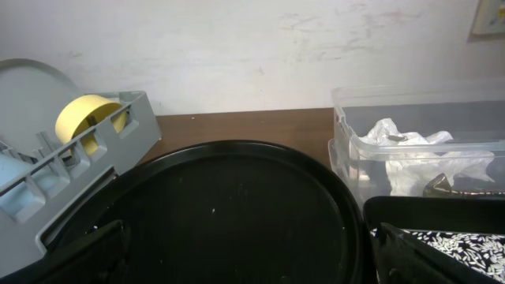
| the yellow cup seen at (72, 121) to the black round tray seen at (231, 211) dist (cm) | 28 |
